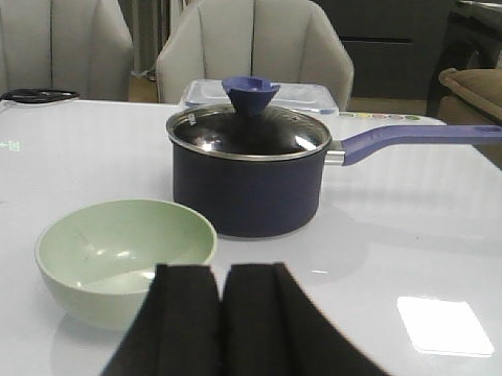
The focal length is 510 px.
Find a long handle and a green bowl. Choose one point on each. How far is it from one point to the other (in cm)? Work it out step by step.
Long handle: at (359, 146), depth ≈ 54.0 cm
Green bowl: at (99, 254), depth ≈ 46.1 cm
Gap across the image ≈ 27.3 cm
Depth gap = 54.0 - 46.1 = 7.9 cm
Total distance = √(gap across the image² + depth gap²) = √(27.3² + 7.9²) = 28.4 cm
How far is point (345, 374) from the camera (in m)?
0.08
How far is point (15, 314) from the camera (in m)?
0.40
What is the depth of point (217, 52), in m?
1.34
